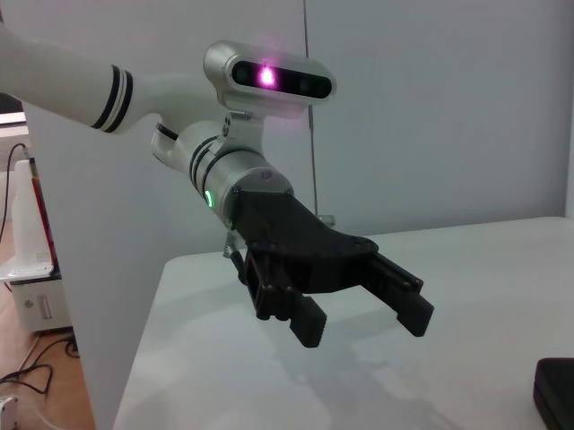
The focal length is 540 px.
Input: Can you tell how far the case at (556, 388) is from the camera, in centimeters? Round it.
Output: 38 cm.
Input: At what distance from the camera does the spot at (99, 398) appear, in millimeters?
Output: Approximately 842 mm.
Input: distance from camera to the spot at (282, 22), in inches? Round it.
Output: The depth is 27 in.
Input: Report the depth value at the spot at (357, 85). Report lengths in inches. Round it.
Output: Roughly 29 in from the viewpoint.
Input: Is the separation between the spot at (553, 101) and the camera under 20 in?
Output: no
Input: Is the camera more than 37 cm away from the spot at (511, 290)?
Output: yes
